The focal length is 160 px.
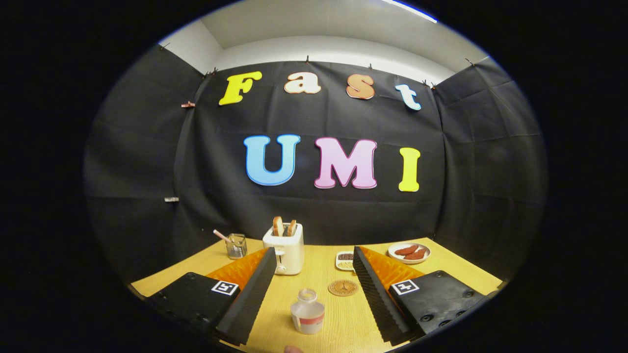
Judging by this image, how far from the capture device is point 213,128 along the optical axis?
0.78 metres

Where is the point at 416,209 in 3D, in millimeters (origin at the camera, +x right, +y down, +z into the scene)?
(633, 201, 906)

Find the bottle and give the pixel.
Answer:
(307, 312)

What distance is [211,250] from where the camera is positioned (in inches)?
22.55

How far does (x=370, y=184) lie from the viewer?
0.87 meters

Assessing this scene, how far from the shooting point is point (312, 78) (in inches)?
33.41

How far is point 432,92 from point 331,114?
1096mm

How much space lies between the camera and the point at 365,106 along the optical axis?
87.6cm

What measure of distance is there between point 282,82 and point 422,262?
53.22 inches

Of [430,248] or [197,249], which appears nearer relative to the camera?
[430,248]

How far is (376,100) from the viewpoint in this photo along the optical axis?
2.904ft

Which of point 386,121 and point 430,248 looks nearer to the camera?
point 430,248

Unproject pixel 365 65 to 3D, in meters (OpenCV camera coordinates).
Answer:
(0.367, -1.074, 0.903)

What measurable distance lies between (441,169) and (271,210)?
3.900 feet

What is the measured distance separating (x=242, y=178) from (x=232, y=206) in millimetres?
188

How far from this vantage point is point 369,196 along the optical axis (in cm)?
87.1

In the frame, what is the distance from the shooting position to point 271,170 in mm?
824
